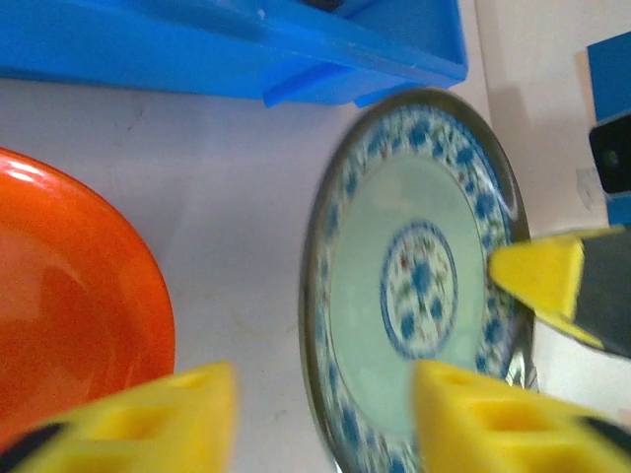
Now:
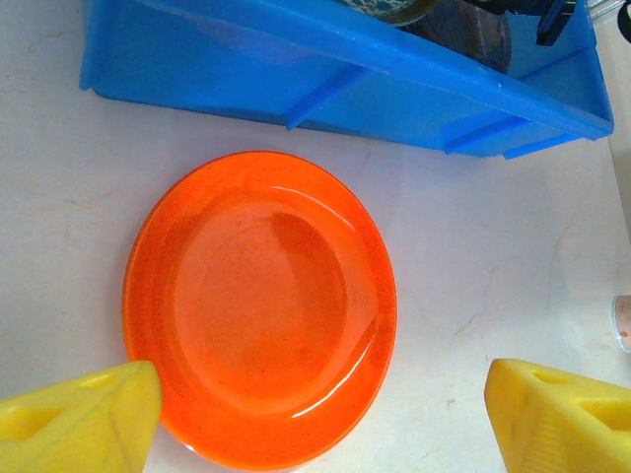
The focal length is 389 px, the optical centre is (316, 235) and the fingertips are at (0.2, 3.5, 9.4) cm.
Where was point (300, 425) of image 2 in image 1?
out of view
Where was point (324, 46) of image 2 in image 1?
out of view
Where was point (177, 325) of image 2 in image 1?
out of view
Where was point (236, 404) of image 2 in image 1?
out of view
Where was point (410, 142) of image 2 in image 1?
[211, 92]
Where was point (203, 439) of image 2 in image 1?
out of view
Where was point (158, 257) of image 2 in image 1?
out of view
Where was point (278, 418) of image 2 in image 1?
out of view
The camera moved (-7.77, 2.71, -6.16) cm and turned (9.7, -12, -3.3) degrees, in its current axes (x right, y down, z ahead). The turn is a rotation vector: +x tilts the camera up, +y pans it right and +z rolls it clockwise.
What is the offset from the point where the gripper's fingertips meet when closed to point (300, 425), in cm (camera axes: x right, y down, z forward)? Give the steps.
Same point in image 1: out of view, so can't triangulate
Depth by eye ≈ 18.7 cm
Right of the camera = (x - centre x) × depth / focal length = (300 - 316) × 18.7 / 389 = -0.8 cm
Down from the camera = (y - centre y) × depth / focal length = (425 - 235) × 18.7 / 389 = 9.1 cm
From the fingertips = (right, down, depth) - fingertips = (-0.8, 9.1, 18.7) - (0.2, 3.5, 9.4) = (-1.0, 5.6, 9.3) cm
Between the fingers? no
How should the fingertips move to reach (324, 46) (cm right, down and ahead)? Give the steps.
Same point in image 1: out of view, so can't triangulate
Depth by eye ≈ 13.4 cm
Right of the camera = (x - centre x) × depth / focal length = (324 - 316) × 13.4 / 389 = 0.3 cm
Down from the camera = (y - centre y) × depth / focal length = (46 - 235) × 13.4 / 389 = -6.5 cm
From the fingertips = (right, down, depth) - fingertips = (0.3, -6.5, 13.4) - (0.2, 3.5, 9.4) = (0.1, -10.0, 4.0) cm
Between the fingers? no
